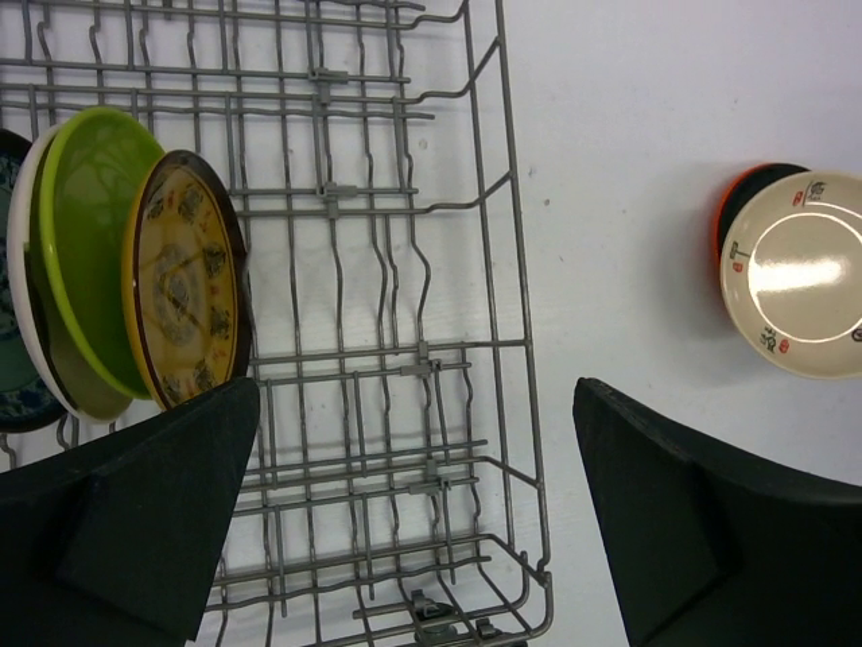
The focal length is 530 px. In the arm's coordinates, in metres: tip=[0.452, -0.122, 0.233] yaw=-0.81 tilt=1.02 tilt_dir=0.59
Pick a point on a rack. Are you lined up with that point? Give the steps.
Rack: pixel (352, 120)
Spot straight below the gripper: (343, 388)
Offset right in the picture ~ 0.003 m
Offset up in the picture ~ 0.192 m
Picture right, in the arm's axes = (cos(yaw), sin(yaw)) = (cos(-0.81), sin(-0.81)) = (0.689, -0.724)
Picture up, in the arm's axes = (-sin(yaw), cos(yaw)) = (0.724, 0.689)
Move = offset right * picture right + offset up * picture up = 0.003 * (0.689, -0.724) + 0.192 * (0.724, 0.689) = (0.141, 0.130) m
Goal = tip + move = (0.452, -0.122) + (0.141, 0.130) = (0.593, 0.008) m
Distance to move = sqrt(0.141**2 + 0.130**2) = 0.192 m
Lined up (within 0.02 m)? 0.192 >= 0.02, so no
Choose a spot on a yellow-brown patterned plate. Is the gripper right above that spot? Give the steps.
Yellow-brown patterned plate: pixel (186, 313)
Spot straight below the gripper: (343, 388)
Offset right in the picture ~ -0.092 m
Offset up in the picture ~ 0.042 m
Picture right, in the arm's axes = (cos(yaw), sin(yaw)) = (cos(-0.81), sin(-0.81)) = (0.689, -0.724)
Picture up, in the arm's axes = (-sin(yaw), cos(yaw)) = (0.724, 0.689)
Move = offset right * picture right + offset up * picture up = -0.092 * (0.689, -0.724) + 0.042 * (0.724, 0.689) = (-0.033, 0.096) m
Goal = tip + move = (0.452, -0.122) + (-0.033, 0.096) = (0.419, -0.026) m
Distance to move = sqrt((-0.033)**2 + 0.096**2) = 0.102 m
Lined up (within 0.02 m)? 0.102 >= 0.02, so no
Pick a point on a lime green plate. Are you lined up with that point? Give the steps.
Lime green plate: pixel (103, 154)
Spot straight below the gripper: (343, 388)
Offset right in the picture ~ -0.125 m
Offset up in the picture ~ 0.114 m
Picture right, in the arm's axes = (cos(yaw), sin(yaw)) = (cos(-0.81), sin(-0.81)) = (0.689, -0.724)
Picture up, in the arm's axes = (-sin(yaw), cos(yaw)) = (0.724, 0.689)
Move = offset right * picture right + offset up * picture up = -0.125 * (0.689, -0.724) + 0.114 * (0.724, 0.689) = (-0.004, 0.169) m
Goal = tip + move = (0.452, -0.122) + (-0.004, 0.169) = (0.448, 0.047) m
Distance to move = sqrt((-0.004)**2 + 0.169**2) = 0.169 m
Lined up (within 0.02 m)? 0.169 >= 0.02, so no
